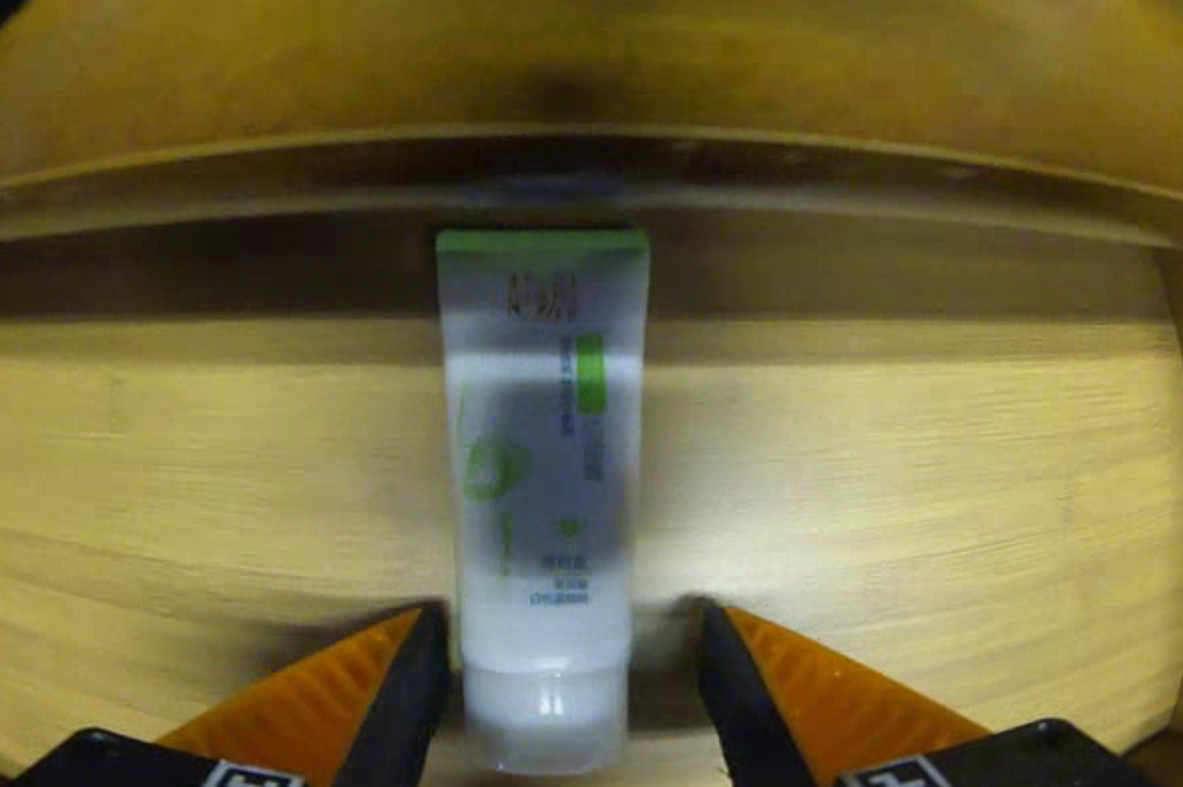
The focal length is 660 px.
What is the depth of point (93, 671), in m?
0.14
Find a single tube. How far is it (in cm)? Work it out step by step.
Position in the image: (543, 456)
Edge pixels: (456, 500), (633, 500)
Apparent size = 633 - 456 = 177 px
True size ≈ 3.8 cm
Distance from the camera = focal length * true size / apparent size = 660 * 3.8 / 177 = 14.2 cm
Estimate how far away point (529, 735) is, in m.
0.13
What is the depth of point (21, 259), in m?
0.17
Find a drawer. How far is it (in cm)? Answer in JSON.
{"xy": [79, 496], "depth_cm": 15.2}
